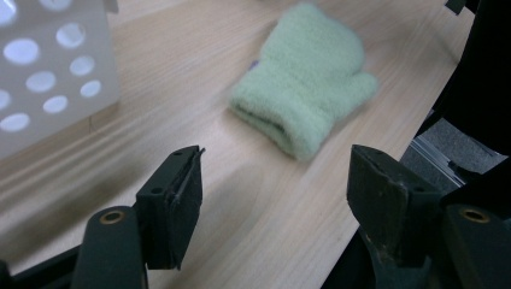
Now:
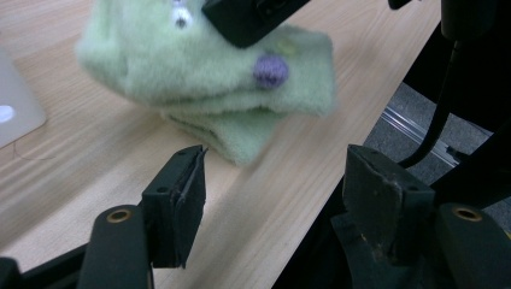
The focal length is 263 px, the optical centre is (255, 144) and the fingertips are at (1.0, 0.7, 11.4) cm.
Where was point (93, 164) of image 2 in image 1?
[161, 145]
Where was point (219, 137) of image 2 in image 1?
[287, 131]
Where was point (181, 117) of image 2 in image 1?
[249, 108]
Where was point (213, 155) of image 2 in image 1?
[272, 149]
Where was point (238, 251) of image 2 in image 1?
[296, 240]
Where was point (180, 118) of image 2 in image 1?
[247, 109]
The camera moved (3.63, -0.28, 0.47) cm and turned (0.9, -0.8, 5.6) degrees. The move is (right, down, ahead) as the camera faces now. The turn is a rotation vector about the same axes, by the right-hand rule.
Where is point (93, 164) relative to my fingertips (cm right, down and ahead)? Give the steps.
Same point in image 1: (161, 145)
Lens distortion: small
Corrected for the turn = (161, 145) rotated by (-0.9, 0.8, -5.6) degrees = (166, 158)
Disparity in x = 166 - 93 = 73 px
Pixels from centre = 166 - 255 = -89 px
Depth = (focal length × move right - pixels from centre × move ahead) / disparity = (263 × 3.63 - (-89) × 0.47) / 73 = (954.69 - (-41.83)) / 73 = 996.52 / 73 = 13.7 cm
Right of the camera = (x - centre x) × depth / focal length = (93 - 255) × 13.7 / 263 = -8.4 cm
Down from the camera = (y - centre y) × depth / focal length = (164 - 144) × 13.7 / 263 = 1.0 cm
From the fingertips = (right, down, depth) - fingertips = (-8.4, 1.0, 13.7) - (1.0, 0.7, 11.4) = (-9.4, 0.3, 2.3) cm
Between the fingers? no
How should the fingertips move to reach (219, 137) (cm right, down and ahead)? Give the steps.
Same point in image 1: (287, 131)
Lens distortion: small
Corrected for the turn = (287, 131) rotated by (-0.9, 0.8, -5.6) degrees = (289, 132)
Disparity in x = 289 - 219 = 70 px
Pixels from centre = 289 - 255 = 34 px
Depth = (focal length × move right - pixels from centre × move ahead) / disparity = (263 × 3.63 - 34 × 0.47) / 70 = (954.69 - 15.98) / 70 = 938.71 / 70 = 13.4 cm
Right of the camera = (x - centre x) × depth / focal length = (219 - 255) × 13.4 / 263 = -1.8 cm
Down from the camera = (y - centre y) × depth / focal length = (137 - 144) × 13.4 / 263 = -0.4 cm
From the fingertips = (right, down, depth) - fingertips = (-1.8, -0.4, 13.4) - (1.0, 0.7, 11.4) = (-2.8, -1.1, 2.0) cm
Between the fingers? no
